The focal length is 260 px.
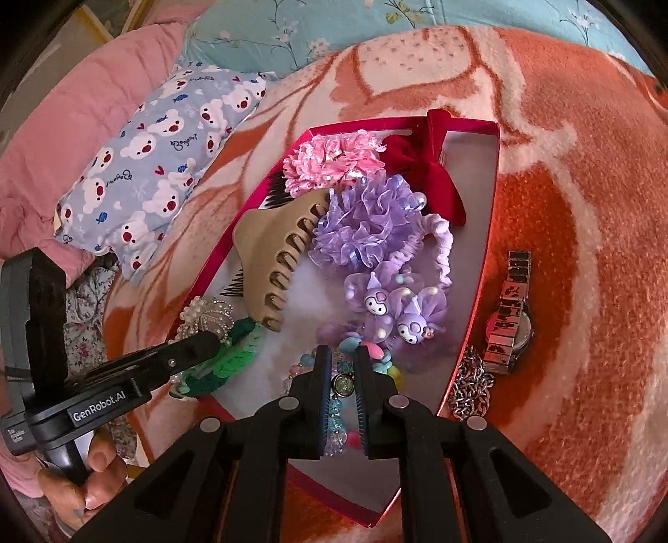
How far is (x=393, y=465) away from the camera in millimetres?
103

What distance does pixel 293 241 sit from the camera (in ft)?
0.577

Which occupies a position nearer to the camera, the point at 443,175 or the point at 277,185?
the point at 443,175

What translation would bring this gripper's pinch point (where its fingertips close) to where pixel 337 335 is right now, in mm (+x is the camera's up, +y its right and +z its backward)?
(10, -2, -11)

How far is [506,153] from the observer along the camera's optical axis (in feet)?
0.589

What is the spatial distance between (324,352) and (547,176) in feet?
0.722

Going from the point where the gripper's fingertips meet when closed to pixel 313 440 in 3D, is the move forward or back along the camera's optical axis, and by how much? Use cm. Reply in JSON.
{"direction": "back", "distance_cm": 6.4}

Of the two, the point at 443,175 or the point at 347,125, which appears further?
the point at 347,125

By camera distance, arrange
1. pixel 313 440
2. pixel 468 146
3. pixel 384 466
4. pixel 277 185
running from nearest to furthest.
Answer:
pixel 313 440 < pixel 384 466 < pixel 468 146 < pixel 277 185

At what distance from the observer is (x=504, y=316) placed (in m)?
0.123

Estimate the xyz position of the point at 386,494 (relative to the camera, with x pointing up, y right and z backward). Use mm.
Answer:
(-101, 23, -93)

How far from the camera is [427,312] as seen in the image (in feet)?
0.382

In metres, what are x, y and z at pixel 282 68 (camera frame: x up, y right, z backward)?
(0.493, -0.128, -0.414)

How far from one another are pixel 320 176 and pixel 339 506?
22.1 centimetres

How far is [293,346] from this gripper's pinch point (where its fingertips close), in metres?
0.046

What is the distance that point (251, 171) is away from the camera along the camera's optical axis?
0.338m

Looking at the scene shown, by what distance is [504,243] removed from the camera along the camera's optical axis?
0.148 m

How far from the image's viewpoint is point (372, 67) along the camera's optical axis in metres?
0.303

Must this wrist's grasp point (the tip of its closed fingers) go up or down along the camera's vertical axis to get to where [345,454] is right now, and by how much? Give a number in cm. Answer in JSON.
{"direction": "down", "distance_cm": 5.2}

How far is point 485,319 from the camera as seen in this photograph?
132 millimetres

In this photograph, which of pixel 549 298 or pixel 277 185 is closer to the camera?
pixel 549 298

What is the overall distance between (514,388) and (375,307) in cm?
8.8

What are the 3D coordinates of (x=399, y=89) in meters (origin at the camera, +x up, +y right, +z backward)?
(0.267, 0.081, -0.266)

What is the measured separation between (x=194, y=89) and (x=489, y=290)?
0.610 metres

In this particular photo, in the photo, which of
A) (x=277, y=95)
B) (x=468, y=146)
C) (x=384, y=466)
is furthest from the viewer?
(x=277, y=95)

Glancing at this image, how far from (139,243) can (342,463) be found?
18.51 inches

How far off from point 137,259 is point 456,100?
55.5 centimetres
